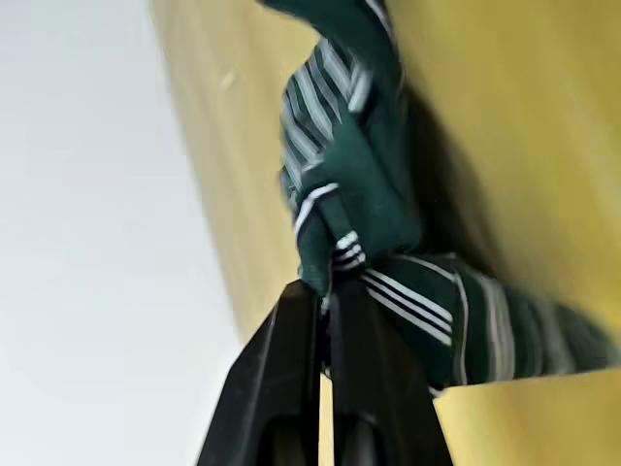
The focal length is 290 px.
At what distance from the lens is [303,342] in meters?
0.064

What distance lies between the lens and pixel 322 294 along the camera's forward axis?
0.081 metres

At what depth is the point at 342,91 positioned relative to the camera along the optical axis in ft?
0.557

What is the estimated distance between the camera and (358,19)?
0.501ft

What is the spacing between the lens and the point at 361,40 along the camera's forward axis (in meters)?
0.152

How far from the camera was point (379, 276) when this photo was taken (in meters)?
0.094

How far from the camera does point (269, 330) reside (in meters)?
0.068

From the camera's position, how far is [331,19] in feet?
0.491

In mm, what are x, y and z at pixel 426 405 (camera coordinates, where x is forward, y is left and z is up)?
(57, -21, -29)

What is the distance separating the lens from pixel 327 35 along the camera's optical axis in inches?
6.18
